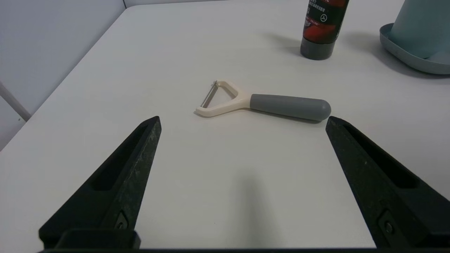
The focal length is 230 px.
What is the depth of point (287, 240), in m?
0.161
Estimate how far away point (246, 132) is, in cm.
23.7
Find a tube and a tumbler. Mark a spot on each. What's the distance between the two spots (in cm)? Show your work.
Tube: at (324, 27), depth ≈ 29.5 cm
Tumbler: at (422, 30), depth ≈ 28.9 cm
Difference in the image plane ≈ 12.3 cm
Depth difference = 29.5 − 28.9 = 0.6 cm
Total distance = √(difference in the image plane² + depth difference²) = √(12.3² + 0.6²) = 12.3 cm
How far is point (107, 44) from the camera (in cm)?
40.9
